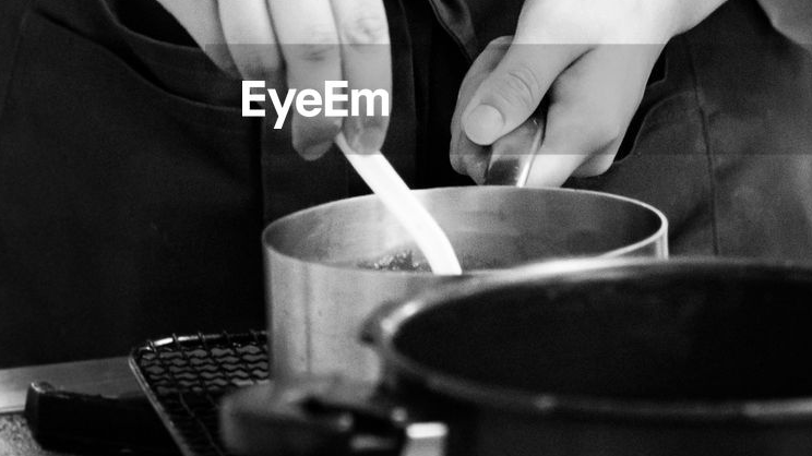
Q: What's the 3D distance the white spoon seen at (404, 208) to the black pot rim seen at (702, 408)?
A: 0.40 metres
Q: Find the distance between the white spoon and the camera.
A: 1.44 metres
